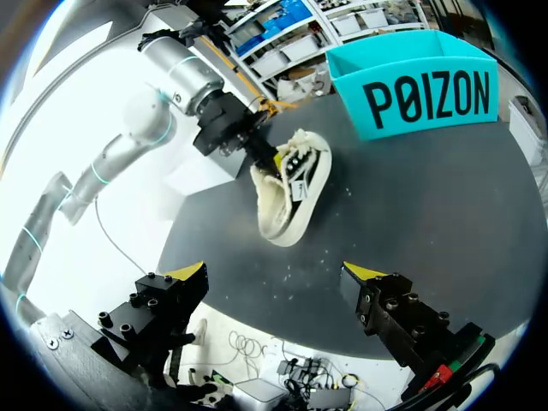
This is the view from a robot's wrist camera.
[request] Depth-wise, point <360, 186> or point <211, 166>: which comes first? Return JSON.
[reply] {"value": "point <360, 186>"}
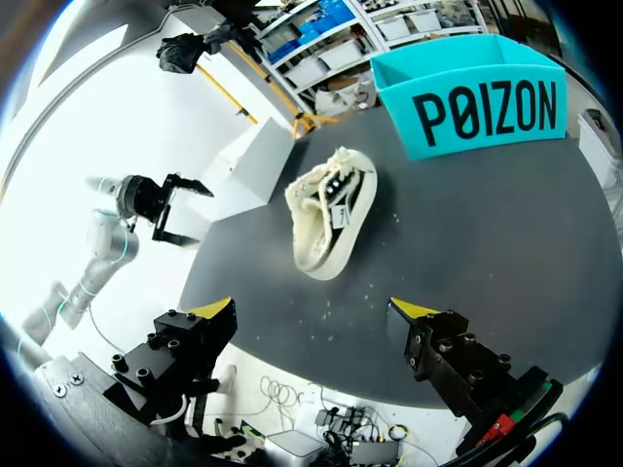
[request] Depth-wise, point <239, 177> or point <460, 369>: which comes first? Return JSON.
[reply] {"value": "point <460, 369>"}
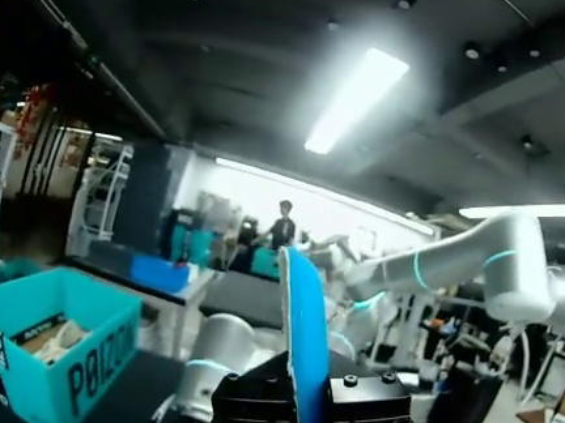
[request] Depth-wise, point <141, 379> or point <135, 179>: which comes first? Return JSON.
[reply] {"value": "point <141, 379>"}
